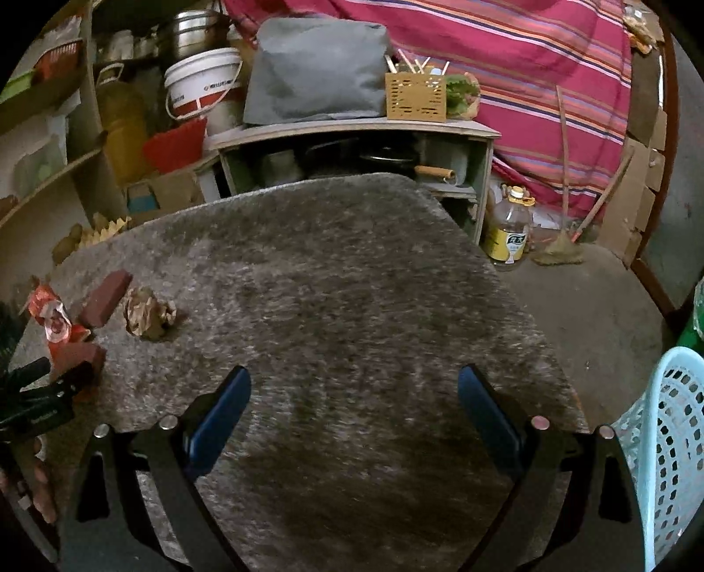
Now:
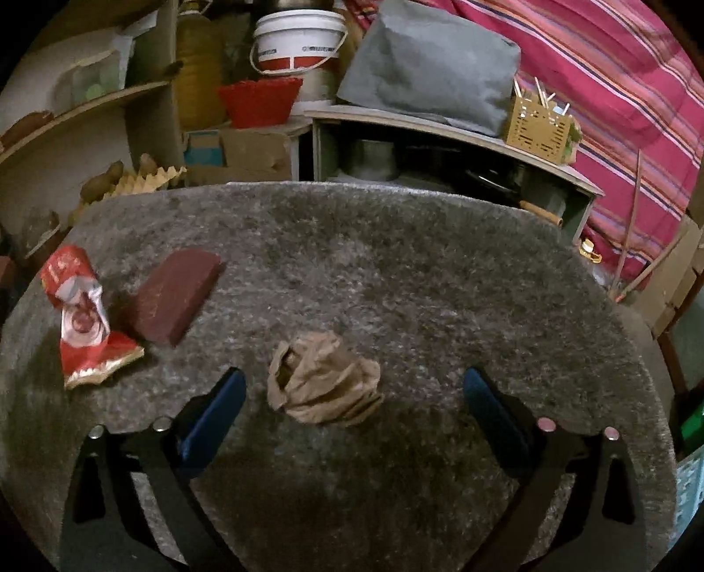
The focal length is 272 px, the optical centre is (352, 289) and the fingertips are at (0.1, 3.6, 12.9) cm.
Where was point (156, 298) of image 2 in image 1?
[94, 303]
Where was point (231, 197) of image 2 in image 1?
[141, 233]
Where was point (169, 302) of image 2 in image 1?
[100, 303]
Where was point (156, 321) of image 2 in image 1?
[94, 314]
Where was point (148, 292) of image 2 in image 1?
[90, 302]
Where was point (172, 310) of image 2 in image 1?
[101, 306]
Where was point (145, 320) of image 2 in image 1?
[89, 315]
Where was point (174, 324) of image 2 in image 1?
[101, 313]
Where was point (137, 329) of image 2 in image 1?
[88, 322]
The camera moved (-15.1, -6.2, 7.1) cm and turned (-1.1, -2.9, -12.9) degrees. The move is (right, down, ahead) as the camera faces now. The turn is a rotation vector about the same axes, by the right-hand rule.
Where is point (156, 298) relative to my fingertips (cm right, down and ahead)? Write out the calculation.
Match in image 1: (94, 303)
Lens distortion: too large to triangulate
Depth by eye ≈ 15.5 cm
Right of the camera ≈ -13.9 cm
Down from the camera ≈ 0.6 cm
Offset = (right, down, depth) − fingertips = (-13.9, 0.6, 15.5) − (0.1, 3.6, 12.9) = (-14.0, -3.0, 2.6) cm
Would closing now pinch that exact spot? no
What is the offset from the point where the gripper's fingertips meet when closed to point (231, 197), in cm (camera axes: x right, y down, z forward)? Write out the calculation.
Match in image 1: (141, 233)
Lens distortion: too large to triangulate
Depth by eye ≈ 26.2 cm
Right of the camera ≈ -13.2 cm
Down from the camera ≈ -10.0 cm
Offset = (right, down, depth) − fingertips = (-13.2, -10.0, 26.2) − (0.1, 3.6, 12.9) = (-13.3, -13.6, 13.3) cm
Would closing now pinch that exact spot? no
